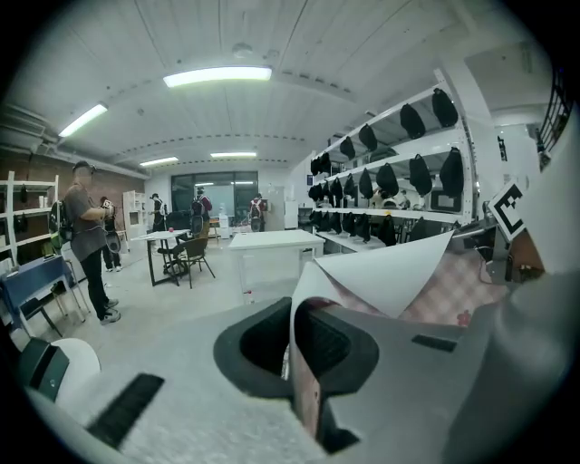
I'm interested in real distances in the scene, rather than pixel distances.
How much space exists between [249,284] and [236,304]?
18.46 inches

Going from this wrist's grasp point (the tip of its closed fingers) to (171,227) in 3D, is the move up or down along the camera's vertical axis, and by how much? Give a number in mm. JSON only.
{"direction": "up", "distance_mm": 142}

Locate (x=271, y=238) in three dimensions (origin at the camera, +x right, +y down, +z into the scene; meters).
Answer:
(-0.169, 0.068, 1.263)

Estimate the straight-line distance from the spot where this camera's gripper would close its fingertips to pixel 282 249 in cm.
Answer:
99.6

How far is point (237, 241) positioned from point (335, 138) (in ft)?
11.745

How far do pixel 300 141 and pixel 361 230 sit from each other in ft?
10.817

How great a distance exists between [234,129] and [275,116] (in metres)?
1.017

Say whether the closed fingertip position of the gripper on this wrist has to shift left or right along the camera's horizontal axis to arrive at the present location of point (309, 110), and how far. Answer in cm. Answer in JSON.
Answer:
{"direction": "right", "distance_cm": 35.6}

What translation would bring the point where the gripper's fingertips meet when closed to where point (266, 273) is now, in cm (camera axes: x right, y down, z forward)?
(-38.1, 63.4, 206.8)

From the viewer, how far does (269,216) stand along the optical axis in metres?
4.801

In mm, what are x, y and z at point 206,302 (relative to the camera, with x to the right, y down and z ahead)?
(-983, 836, 1364)

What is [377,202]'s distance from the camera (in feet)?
6.309

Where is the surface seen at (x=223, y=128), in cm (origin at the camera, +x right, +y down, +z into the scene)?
(-145.2, -227.4, 241.1)

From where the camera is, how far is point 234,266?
40.56 inches

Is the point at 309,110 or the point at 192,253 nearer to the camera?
the point at 192,253

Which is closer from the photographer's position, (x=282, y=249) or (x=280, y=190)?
(x=282, y=249)

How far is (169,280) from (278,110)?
3.469 m

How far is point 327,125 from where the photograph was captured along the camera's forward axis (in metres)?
2.503

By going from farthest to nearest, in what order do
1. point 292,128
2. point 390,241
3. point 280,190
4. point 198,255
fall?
point 280,190
point 292,128
point 198,255
point 390,241

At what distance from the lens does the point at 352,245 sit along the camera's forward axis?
141.6 cm

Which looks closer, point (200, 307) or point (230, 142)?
point (200, 307)

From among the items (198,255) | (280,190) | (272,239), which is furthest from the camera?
(280,190)

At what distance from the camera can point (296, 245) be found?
112.4 centimetres

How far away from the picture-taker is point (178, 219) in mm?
2300

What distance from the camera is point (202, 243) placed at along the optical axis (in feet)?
5.639

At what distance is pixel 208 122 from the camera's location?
2099mm

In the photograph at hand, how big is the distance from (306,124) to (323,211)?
83.33 inches
